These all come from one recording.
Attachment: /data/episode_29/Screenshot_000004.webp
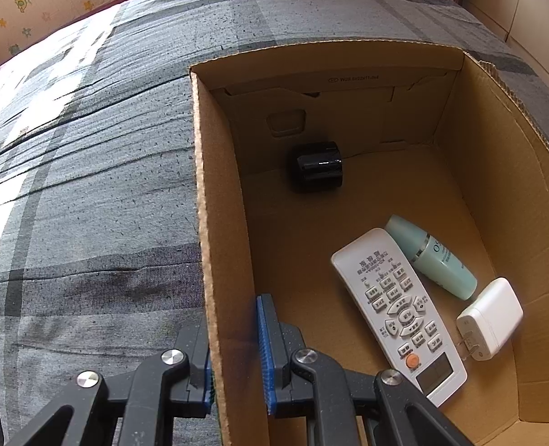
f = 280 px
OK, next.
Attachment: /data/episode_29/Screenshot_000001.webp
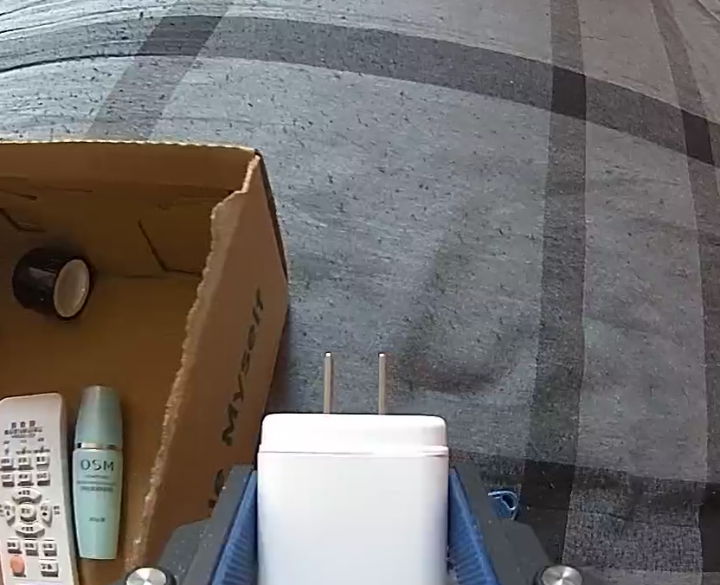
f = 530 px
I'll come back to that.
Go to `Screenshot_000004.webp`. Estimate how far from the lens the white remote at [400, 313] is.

16.0 centimeters.

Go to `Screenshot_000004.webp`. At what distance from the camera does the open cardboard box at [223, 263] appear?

10.2 centimeters.

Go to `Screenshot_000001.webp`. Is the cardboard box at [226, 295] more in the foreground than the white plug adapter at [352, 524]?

No.

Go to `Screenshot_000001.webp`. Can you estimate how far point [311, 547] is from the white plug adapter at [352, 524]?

1.0 centimeters.

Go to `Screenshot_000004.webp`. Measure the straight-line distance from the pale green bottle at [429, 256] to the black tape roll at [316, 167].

10.5 centimeters.

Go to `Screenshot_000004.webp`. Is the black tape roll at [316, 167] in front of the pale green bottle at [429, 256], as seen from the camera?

No.

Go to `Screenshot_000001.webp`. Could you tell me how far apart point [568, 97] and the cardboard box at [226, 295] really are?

31.1 centimeters.

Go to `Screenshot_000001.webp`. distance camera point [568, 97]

36.2 centimeters.

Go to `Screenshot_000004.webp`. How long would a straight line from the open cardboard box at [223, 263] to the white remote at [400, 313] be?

12.4 centimeters.

